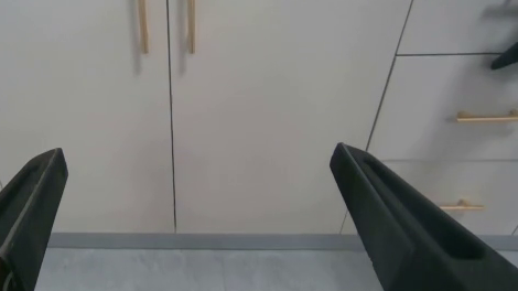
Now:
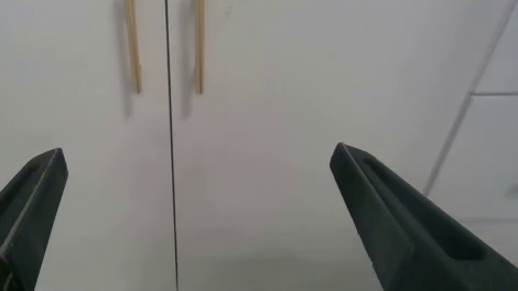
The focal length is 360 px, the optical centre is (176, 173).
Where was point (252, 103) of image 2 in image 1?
[232, 62]
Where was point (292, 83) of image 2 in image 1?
[261, 46]
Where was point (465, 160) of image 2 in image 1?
[398, 109]
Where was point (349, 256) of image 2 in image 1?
[315, 195]
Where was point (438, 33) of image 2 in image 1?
[366, 7]
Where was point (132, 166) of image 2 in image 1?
[140, 116]
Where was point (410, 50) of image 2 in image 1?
[347, 20]
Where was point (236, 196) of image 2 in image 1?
[221, 141]
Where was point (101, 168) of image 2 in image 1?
[115, 117]
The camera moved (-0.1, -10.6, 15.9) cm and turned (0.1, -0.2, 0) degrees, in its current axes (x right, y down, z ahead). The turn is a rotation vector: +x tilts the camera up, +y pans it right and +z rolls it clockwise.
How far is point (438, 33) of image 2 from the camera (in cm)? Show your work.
Match in image 1: (366, 7)
Lens distortion: small
Corrected for the turn = (366, 7) rotated by (-0.1, 0.2, 0) degrees = (367, 7)
Parallax in x = 367 - 438 = -71 px
Pixels from centre = 367 - 176 = 191 px
Depth = (focal length * move right - pixels from centre * move ahead) / parallax = (360 * (-0.1) - 191 * 15.9) / (-71) = (-36 - 3036.9) / (-71) = -3072.9 / (-71) = 43.3 cm
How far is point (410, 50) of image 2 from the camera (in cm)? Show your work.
Match in image 1: (347, 20)
Lens distortion: small
Corrected for the turn = (347, 20) rotated by (-0.1, 0.2, 0) degrees = (348, 20)
Parallax in x = 348 - 410 = -62 px
Pixels from centre = 348 - 176 = 172 px
Depth = (focal length * move right - pixels from centre * move ahead) / parallax = (360 * (-0.1) - 172 * 15.9) / (-62) = (-36 - 2734.8) / (-62) = -2770.8 / (-62) = 44.7 cm
